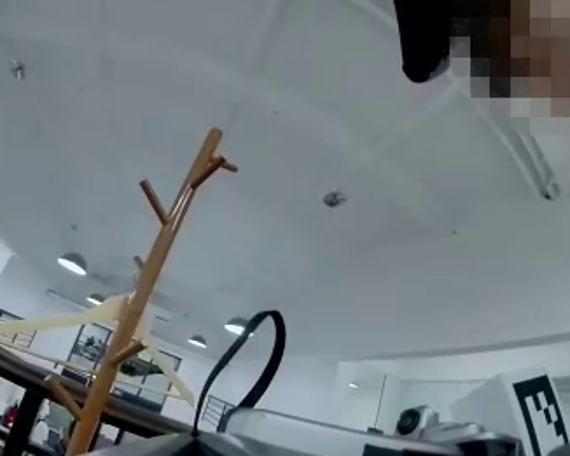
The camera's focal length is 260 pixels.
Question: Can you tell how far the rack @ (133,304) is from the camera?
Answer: 0.38 metres

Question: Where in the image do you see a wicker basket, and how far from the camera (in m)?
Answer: Can't see any wicker basket

